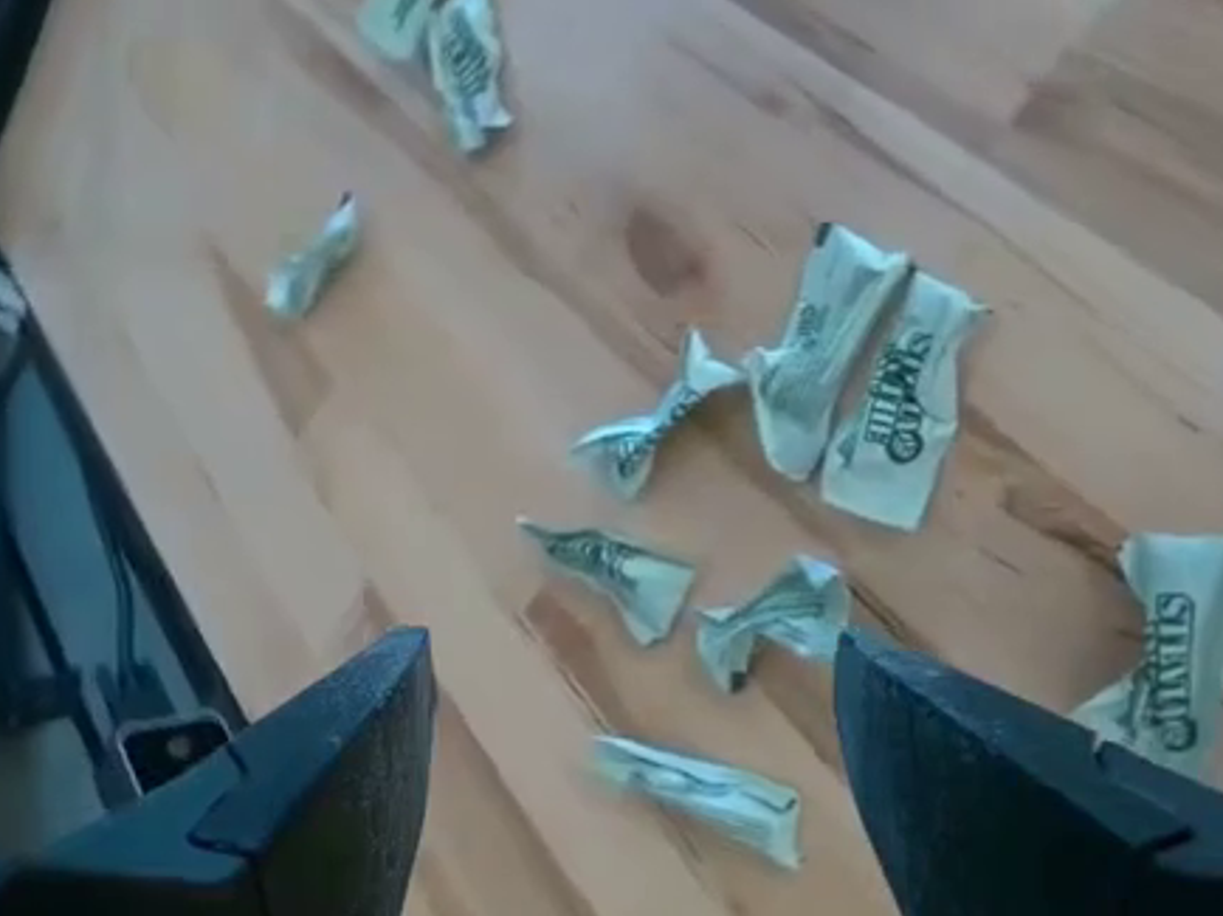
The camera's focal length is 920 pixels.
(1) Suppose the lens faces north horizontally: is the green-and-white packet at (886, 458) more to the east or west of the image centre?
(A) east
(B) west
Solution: (A) east
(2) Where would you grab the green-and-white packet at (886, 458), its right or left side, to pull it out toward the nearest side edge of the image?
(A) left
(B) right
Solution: (B) right
